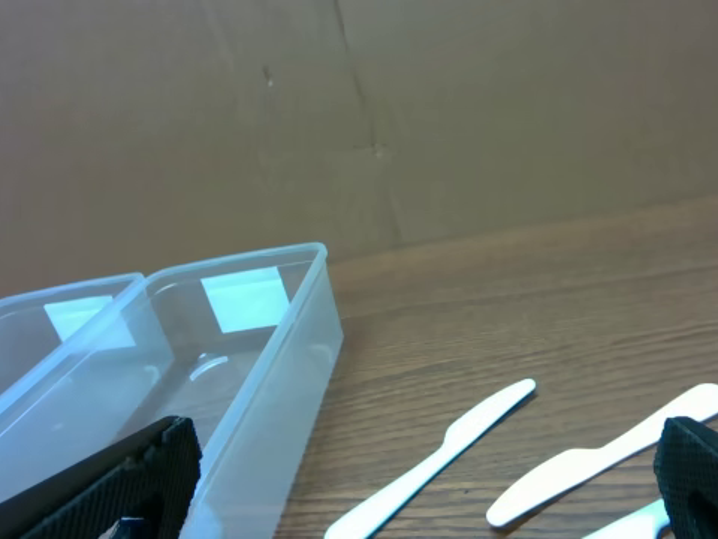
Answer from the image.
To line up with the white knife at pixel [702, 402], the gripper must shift right.
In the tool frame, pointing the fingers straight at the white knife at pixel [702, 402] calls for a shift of 18.1 cm to the right and 13.7 cm down.
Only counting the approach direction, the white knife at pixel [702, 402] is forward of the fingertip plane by 17.7 cm.
